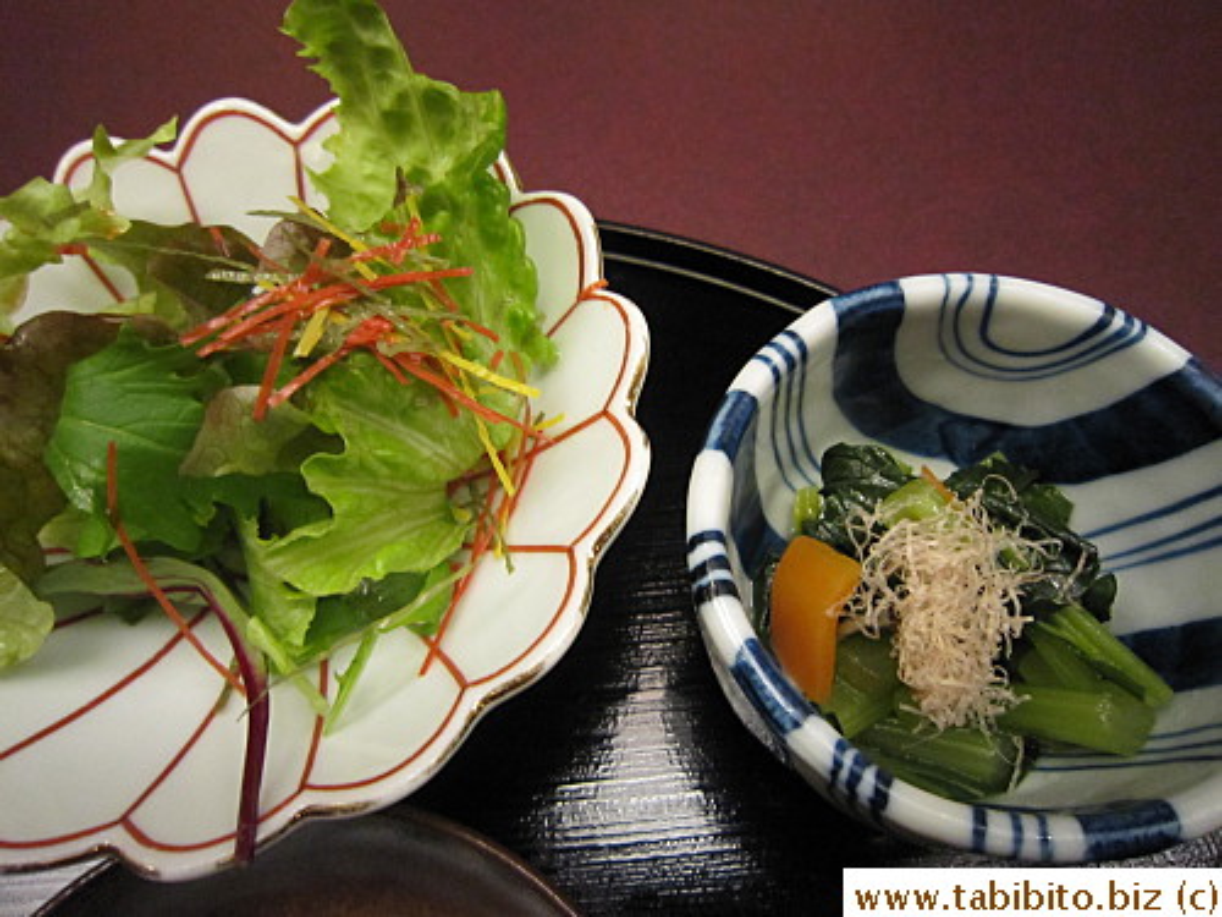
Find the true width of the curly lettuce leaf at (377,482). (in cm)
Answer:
3.8 cm
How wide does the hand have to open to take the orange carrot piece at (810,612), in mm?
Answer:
11 mm
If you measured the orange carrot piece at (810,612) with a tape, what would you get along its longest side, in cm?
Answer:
2.5 cm
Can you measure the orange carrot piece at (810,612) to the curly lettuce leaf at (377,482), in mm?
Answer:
76 mm
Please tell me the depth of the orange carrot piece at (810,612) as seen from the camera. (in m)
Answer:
0.235 m
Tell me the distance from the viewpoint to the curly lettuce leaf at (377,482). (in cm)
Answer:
25.0 cm
